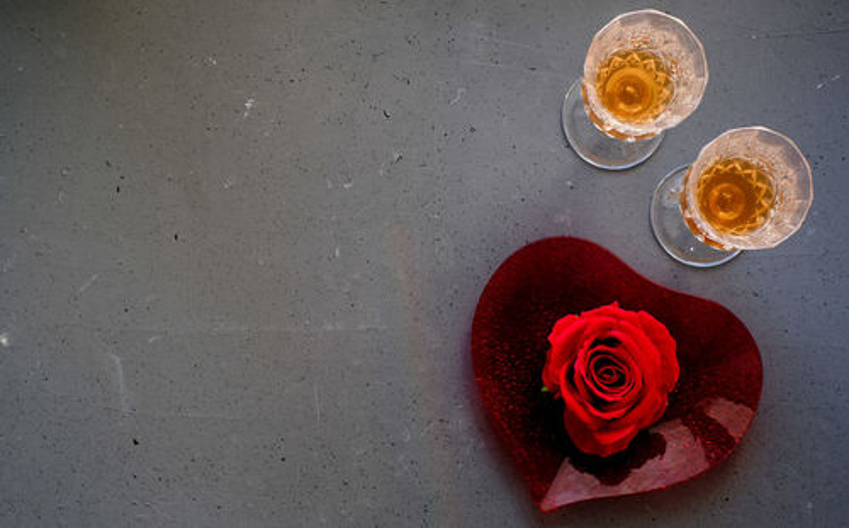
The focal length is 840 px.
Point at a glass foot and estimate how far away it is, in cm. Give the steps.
Pixel: (680, 228)
Endpoints: (657, 184), (703, 267)
Size in pixels = sqrt((703 - 657)^2 + (267 - 184)^2) = 95 px
Real size ≈ 5.3 cm
Depth = focal length * real size / size in pixels = 840 * 5.3 / 95 = 46.9 cm
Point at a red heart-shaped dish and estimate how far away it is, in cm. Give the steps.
Pixel: (540, 418)
Endpoints: (476, 316), (744, 432)
Size in pixels = sqrt((744 - 476)^2 + (432 - 316)^2) = 292 px
Real size ≈ 15.7 cm
Depth = focal length * real size / size in pixels = 840 * 15.7 / 292 = 45.2 cm
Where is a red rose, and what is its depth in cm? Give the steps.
Pixel: (610, 376)
Endpoints: (600, 455), (617, 303)
Size in pixels = sqrt((617 - 600)^2 + (455 - 303)^2) = 153 px
Real size ≈ 7.6 cm
Depth = focal length * real size / size in pixels = 840 * 7.6 / 153 = 41.7 cm
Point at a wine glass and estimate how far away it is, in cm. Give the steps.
Pixel: (732, 197)
Endpoints: (657, 240), (804, 158)
Size in pixels = sqrt((804 - 657)^2 + (240 - 158)^2) = 168 px
Real size ≈ 8.7 cm
Depth = focal length * real size / size in pixels = 840 * 8.7 / 168 = 43.5 cm
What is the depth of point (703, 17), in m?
0.480
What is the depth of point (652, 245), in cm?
47.2
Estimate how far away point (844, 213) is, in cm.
47.1
